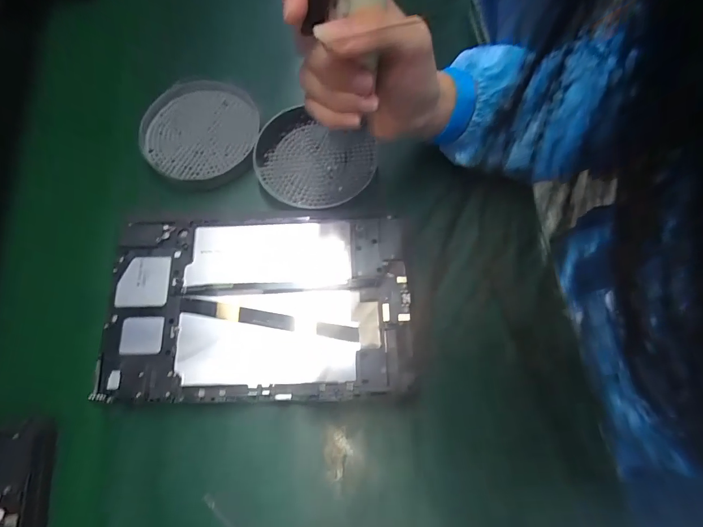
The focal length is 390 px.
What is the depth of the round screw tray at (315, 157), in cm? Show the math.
Edge pixels: (253, 157), (377, 157)
Real size ≈ 11.4 cm
Size in pixels = 377 - 253 = 124 px
Depth = focal length · real size / size in pixels = 390 · 11.4 / 124 = 35.9 cm
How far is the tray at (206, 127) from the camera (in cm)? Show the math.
Edge pixels: (139, 131), (259, 131)
Real size ≈ 11.9 cm
Size in pixels = 259 - 139 = 120 px
Depth = focal length · real size / size in pixels = 390 · 11.9 / 120 = 38.7 cm
